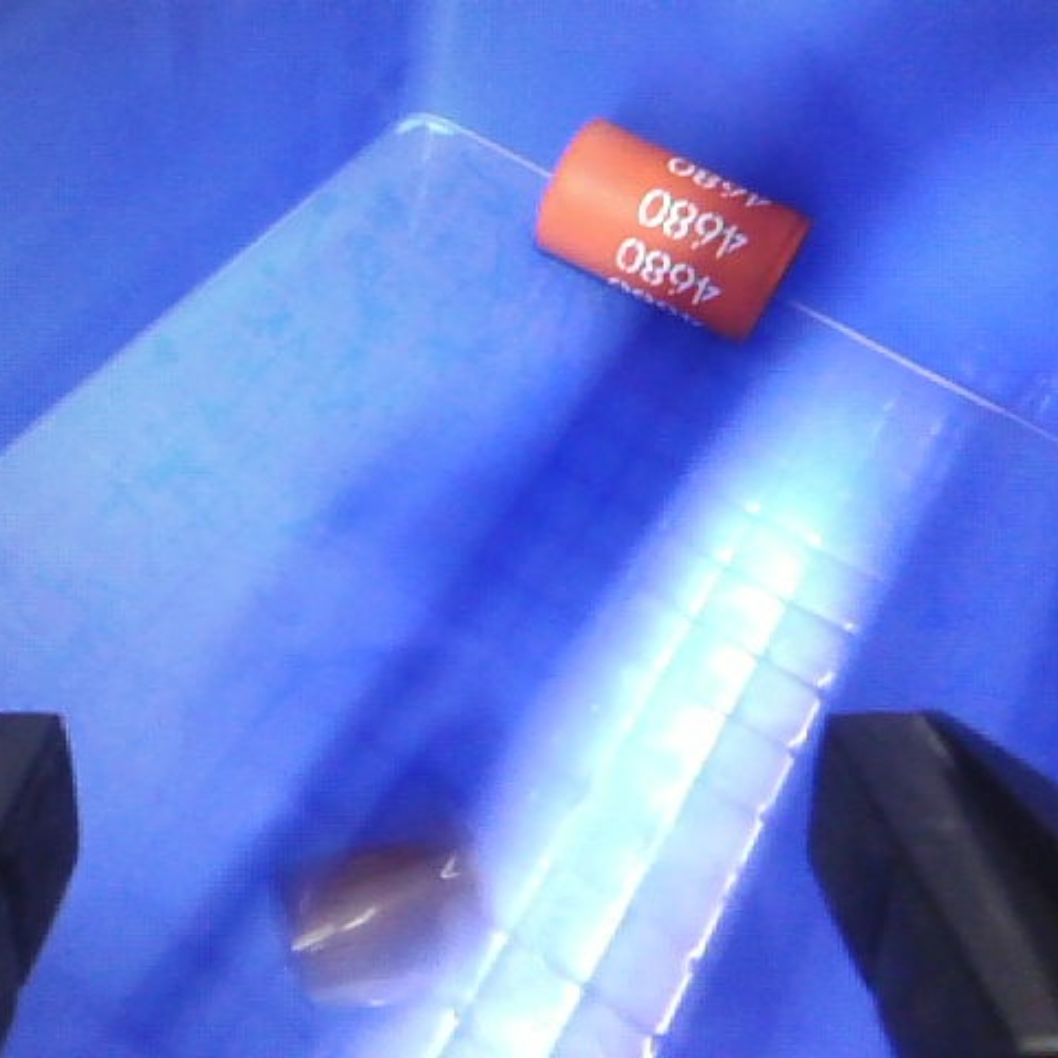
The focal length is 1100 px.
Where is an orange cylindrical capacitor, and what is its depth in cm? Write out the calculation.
Position in the image: (673, 228)
Endpoints: (553, 176), (779, 282)
Size in the image = √((779 - 553)² + (282 - 176)²) = 250 px
Actual size ≈ 7.5 cm
Distance from the camera = focal length · actual size / size in the image = 1100 · 7.5 / 250 = 33.0 cm
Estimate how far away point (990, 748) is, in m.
0.100
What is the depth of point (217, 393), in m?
0.326
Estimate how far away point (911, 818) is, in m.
0.094
